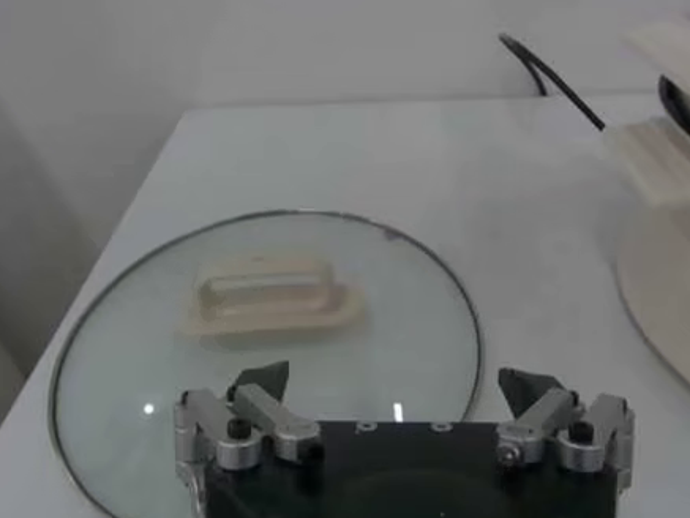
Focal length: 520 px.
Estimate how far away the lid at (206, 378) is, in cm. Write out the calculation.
Physical span ≈ 28.0 cm
Opposite edges: (56, 446), (450, 270)
Span in pixels = √((450 - 56)² + (446 - 270)²) = 432 px
Distance = focal length × physical span / span in pixels = 520 × 28.0 / 432 = 33.7 cm
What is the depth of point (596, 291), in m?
0.39
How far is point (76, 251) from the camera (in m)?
0.76
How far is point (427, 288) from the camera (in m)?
0.39
